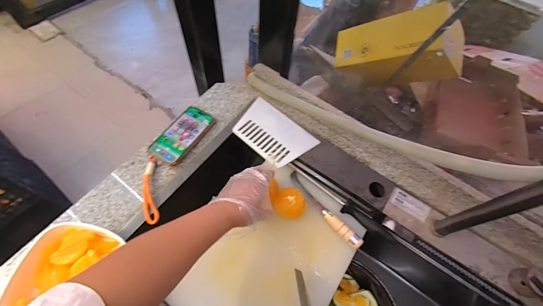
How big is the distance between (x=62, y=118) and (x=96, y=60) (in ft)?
1.685

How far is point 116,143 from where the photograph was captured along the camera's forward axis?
5.099ft

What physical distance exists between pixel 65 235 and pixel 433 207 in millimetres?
678

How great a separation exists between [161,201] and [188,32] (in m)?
0.373

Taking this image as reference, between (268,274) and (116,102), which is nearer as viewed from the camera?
(268,274)

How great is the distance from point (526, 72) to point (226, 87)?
169.9 cm

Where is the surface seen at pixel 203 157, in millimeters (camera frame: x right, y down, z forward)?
(-148, 10, 567)

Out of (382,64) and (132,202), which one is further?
(382,64)

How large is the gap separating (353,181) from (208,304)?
0.358 meters

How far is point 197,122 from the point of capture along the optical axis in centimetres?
59.2

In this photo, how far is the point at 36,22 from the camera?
2.076 m

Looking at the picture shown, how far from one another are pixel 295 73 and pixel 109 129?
3.840 ft

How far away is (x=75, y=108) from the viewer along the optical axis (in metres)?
1.657

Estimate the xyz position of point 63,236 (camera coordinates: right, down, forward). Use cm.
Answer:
(-34.0, 13.6, 42.7)

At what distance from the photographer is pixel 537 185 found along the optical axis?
1.034 feet

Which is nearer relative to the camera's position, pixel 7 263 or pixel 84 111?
pixel 7 263

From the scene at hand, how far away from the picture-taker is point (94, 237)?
1.447 ft

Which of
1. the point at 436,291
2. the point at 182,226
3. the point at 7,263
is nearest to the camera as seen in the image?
the point at 182,226

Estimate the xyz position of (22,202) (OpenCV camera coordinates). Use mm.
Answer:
(-952, 189, 998)

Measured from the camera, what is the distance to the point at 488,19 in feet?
6.310

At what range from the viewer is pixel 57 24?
81.93 inches

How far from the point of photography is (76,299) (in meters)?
0.230

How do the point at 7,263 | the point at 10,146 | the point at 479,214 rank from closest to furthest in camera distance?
the point at 479,214 → the point at 7,263 → the point at 10,146
